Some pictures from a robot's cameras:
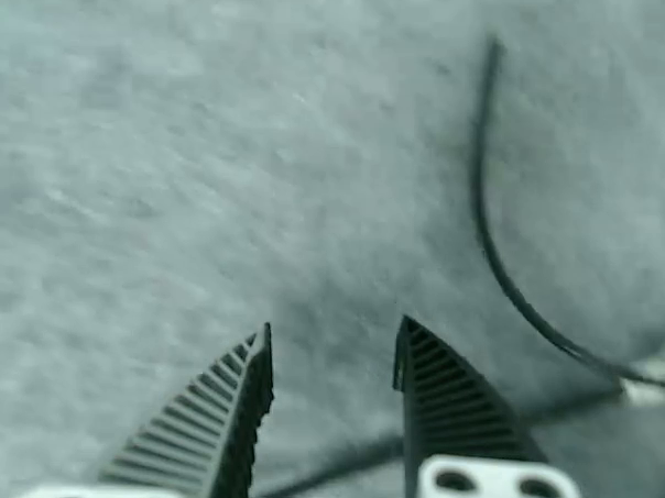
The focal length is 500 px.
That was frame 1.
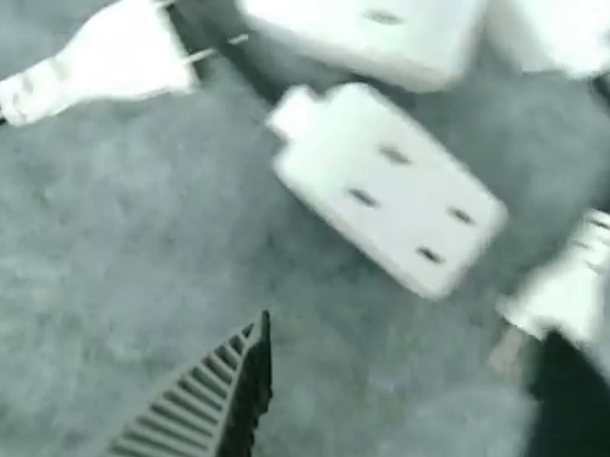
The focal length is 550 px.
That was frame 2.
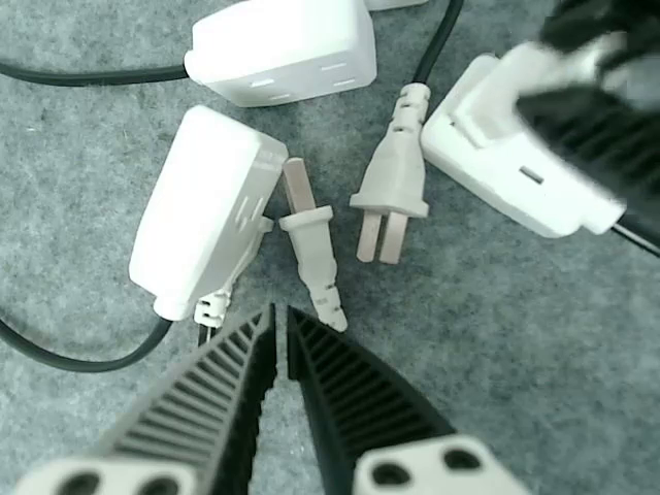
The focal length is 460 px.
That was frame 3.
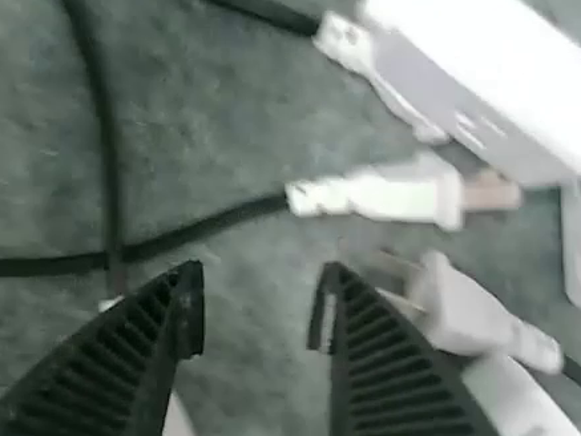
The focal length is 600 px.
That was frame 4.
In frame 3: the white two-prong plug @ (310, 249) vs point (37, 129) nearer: the white two-prong plug @ (310, 249)
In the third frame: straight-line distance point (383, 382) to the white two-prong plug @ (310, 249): 52 mm
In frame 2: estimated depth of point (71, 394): 137 mm
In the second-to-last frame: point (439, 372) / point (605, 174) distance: 90 mm
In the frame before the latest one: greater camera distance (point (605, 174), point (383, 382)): point (383, 382)
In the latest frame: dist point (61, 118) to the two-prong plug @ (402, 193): 83 mm
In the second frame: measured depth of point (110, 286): 134 mm
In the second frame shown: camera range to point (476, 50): 144 mm
